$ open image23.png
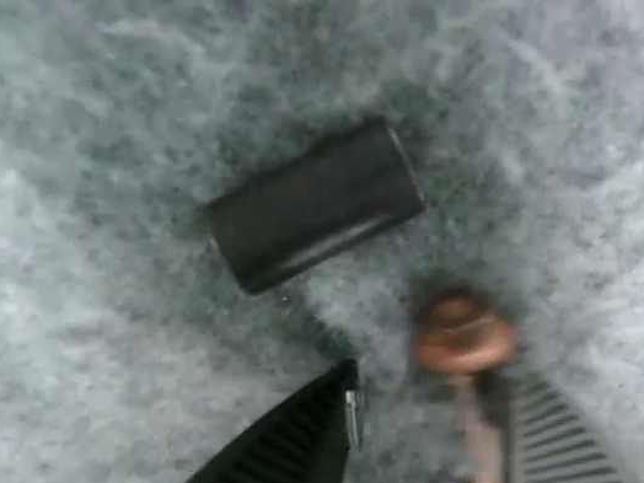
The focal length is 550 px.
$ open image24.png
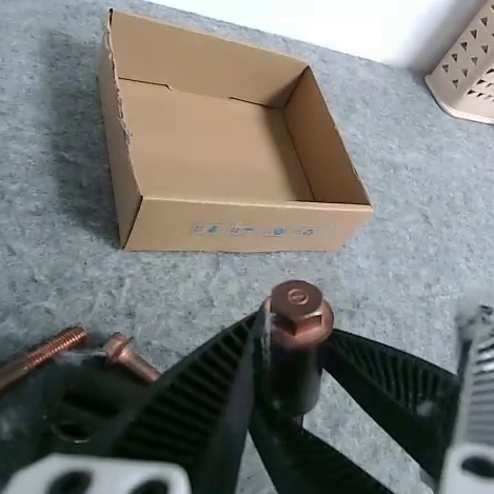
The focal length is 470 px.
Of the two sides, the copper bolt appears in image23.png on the right.
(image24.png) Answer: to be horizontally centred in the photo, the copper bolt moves right.
